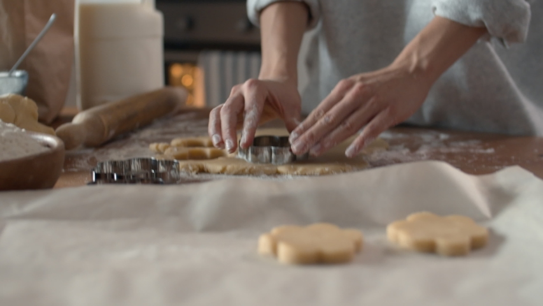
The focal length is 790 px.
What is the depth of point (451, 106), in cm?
126.0
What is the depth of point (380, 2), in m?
1.28
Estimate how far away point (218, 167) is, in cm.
92.8
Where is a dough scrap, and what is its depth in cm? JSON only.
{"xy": [251, 169], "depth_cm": 92.1}
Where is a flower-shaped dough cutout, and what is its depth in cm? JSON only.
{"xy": [311, 243], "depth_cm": 69.7}
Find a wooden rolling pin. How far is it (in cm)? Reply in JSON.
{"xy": [119, 116], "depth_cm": 112.7}
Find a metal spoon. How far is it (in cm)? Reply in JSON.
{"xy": [33, 43], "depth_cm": 110.6}
